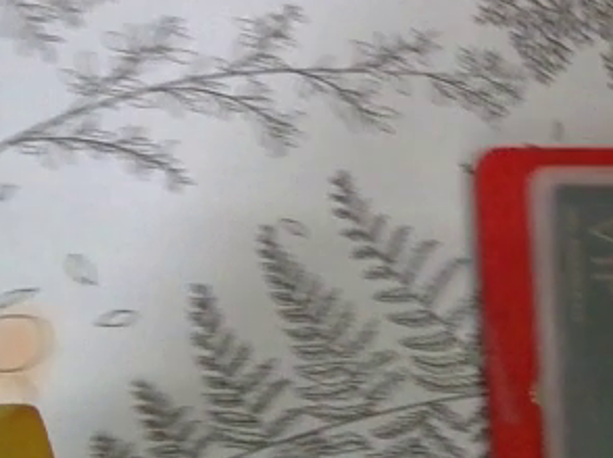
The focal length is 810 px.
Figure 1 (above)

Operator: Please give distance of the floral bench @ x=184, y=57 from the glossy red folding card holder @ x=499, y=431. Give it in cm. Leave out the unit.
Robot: 10.5
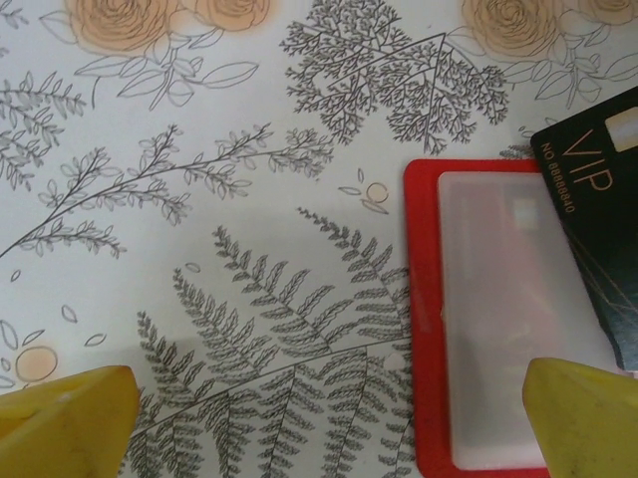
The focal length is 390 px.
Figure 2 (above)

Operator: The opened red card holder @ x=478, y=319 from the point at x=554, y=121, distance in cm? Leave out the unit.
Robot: 7.9
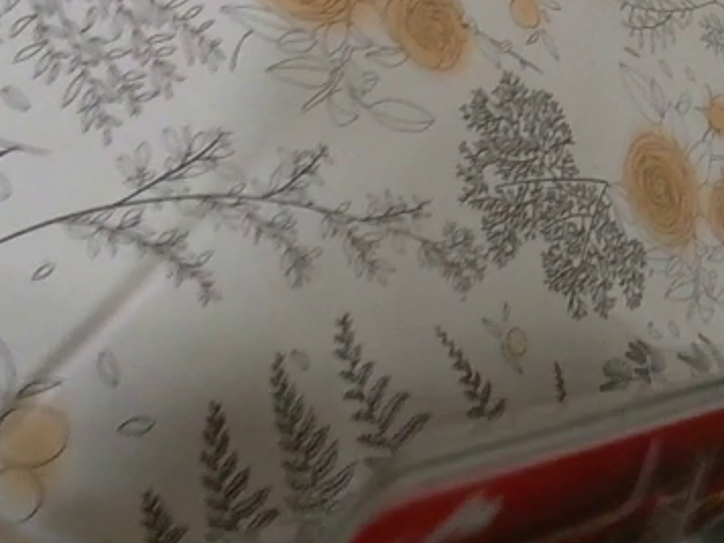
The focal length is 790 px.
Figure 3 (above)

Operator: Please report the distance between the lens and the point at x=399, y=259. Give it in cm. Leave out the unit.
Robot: 19.8
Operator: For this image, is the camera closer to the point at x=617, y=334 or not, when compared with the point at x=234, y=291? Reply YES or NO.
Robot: NO
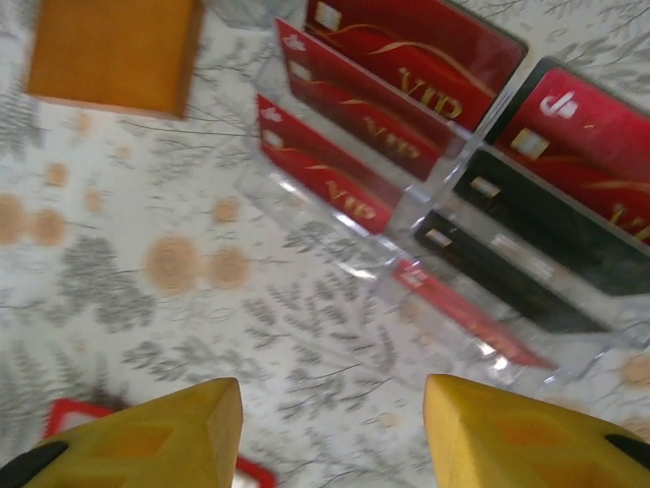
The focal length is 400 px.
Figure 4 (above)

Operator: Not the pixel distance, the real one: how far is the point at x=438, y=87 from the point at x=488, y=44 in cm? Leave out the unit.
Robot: 2.7
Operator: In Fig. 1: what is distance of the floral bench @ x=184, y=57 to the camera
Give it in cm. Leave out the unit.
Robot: 18.1
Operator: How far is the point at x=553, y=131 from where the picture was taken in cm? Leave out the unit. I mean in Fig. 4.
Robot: 13.8
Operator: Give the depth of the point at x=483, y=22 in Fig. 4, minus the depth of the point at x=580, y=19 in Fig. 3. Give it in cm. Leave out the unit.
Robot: -12.8
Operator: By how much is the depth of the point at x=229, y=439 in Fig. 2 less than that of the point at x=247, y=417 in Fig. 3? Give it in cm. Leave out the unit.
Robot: 4.4
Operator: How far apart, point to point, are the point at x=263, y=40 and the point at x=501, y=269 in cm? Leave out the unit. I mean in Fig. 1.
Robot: 7.3
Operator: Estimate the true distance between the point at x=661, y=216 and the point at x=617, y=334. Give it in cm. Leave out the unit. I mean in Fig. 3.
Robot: 4.9
